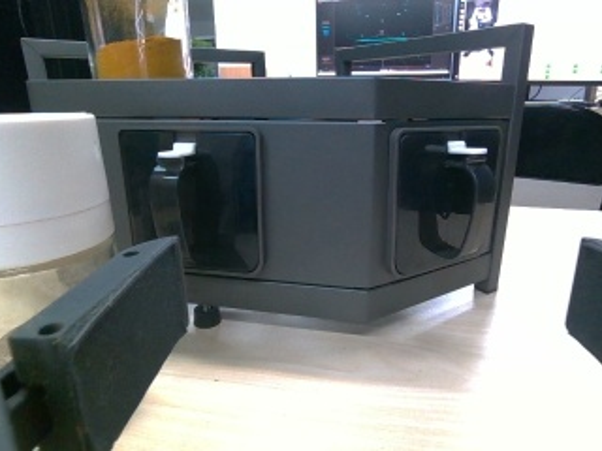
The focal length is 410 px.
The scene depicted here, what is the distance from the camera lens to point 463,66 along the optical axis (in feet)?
5.616

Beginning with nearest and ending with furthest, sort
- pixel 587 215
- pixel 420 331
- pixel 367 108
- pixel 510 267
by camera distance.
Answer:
pixel 367 108, pixel 420 331, pixel 510 267, pixel 587 215

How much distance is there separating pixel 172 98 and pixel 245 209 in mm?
66

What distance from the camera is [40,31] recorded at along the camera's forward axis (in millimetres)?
1444

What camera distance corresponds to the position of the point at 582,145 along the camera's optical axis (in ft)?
2.590

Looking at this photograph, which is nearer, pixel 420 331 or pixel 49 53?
pixel 420 331

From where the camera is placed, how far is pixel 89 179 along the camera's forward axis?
0.145m

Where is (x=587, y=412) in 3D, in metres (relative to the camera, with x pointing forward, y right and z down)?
(0.159, 0.119, 0.078)

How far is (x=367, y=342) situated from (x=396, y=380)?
34 millimetres

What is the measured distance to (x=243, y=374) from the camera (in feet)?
0.644

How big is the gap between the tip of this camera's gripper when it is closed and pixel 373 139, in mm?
84

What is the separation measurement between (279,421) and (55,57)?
1.017 feet

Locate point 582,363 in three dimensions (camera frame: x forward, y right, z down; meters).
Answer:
(0.189, 0.138, 0.068)

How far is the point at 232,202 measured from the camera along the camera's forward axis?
8.25 inches

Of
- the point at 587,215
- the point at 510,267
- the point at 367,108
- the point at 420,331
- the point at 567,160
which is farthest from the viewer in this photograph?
the point at 567,160

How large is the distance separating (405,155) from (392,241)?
0.138 ft

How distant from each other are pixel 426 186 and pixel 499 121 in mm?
65

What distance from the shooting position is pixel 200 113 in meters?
0.208

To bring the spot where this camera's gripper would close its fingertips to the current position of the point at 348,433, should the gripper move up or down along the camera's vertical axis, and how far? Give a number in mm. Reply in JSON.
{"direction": "down", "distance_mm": 74}

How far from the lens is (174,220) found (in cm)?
19.5

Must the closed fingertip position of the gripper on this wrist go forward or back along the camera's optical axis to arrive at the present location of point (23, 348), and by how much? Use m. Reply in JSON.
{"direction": "back", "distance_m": 0.051}

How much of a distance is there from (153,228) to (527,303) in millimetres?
233

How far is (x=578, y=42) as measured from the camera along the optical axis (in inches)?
60.08

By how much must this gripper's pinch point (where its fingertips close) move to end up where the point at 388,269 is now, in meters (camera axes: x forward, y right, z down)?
(0.092, 0.025, 0.016)

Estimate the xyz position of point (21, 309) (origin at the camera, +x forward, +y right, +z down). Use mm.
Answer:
(137, -87, 26)
